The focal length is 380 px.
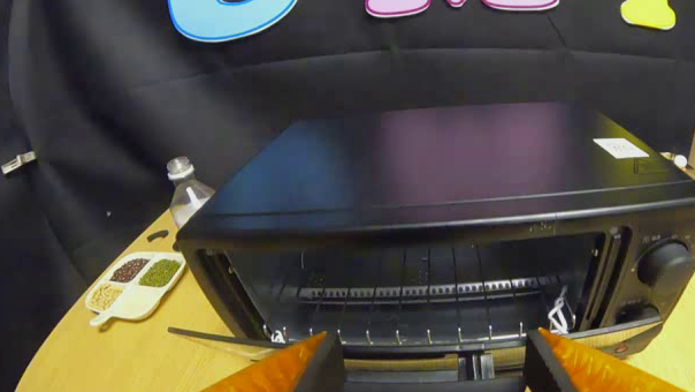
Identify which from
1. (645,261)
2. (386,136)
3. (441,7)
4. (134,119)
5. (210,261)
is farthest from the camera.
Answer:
(134,119)

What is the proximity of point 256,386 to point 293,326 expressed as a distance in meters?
0.212

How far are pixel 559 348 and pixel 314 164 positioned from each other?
20.9cm

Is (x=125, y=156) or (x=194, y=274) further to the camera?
(x=125, y=156)

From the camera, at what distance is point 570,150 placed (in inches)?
8.61

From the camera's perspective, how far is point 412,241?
0.179 m

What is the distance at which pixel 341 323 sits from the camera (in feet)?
1.074

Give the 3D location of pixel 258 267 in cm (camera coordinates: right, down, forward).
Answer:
(-6.9, 6.0, 27.5)

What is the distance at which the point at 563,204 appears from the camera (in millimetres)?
164

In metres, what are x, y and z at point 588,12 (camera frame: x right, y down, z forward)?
(0.435, -0.408, 0.526)

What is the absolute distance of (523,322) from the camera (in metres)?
0.276

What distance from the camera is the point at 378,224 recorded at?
0.183 metres

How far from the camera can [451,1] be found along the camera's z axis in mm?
563

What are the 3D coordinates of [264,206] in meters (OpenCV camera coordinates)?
(-0.050, 0.008, 0.223)

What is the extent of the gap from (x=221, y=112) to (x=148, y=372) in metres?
0.552

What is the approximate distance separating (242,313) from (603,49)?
2.518ft

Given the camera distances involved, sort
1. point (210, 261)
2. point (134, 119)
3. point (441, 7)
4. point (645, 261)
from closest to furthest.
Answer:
point (645, 261), point (210, 261), point (441, 7), point (134, 119)

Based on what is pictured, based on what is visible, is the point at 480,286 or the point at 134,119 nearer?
the point at 480,286

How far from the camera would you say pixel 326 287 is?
352 millimetres

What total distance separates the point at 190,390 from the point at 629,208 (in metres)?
0.397

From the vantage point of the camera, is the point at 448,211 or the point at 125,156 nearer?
the point at 448,211

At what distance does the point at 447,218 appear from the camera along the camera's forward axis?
0.176 metres

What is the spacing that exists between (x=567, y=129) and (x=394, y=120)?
0.511 ft
